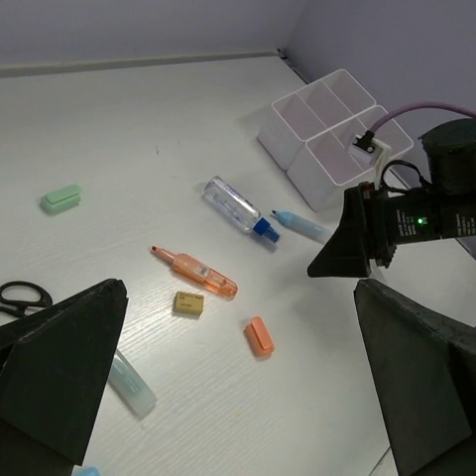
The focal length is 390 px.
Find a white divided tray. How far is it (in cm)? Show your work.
Position in the image: (332, 99)
Opposite edges: (265, 147), (355, 81)
Size in the image = √((355 - 265)² + (147 - 81)²) = 112 px
True size ≈ 19.6 cm
Depth = focal length · true size / size in the image = 390 · 19.6 / 112 = 68.3 cm
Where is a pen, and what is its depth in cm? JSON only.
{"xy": [301, 225], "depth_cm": 59.6}
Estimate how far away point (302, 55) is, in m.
0.932
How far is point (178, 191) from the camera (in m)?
0.549
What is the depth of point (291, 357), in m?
0.471
